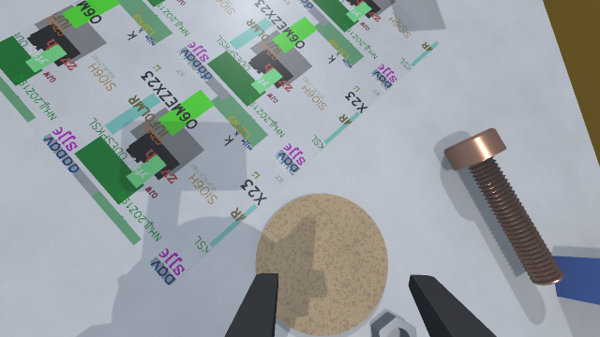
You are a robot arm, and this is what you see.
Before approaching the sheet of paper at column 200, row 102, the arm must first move 8.8 cm left and 3.9 cm up.
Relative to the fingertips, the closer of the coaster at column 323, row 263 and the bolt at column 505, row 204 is the coaster.
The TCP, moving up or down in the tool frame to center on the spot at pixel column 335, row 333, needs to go 10.2 cm down.
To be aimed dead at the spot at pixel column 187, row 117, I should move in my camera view up.
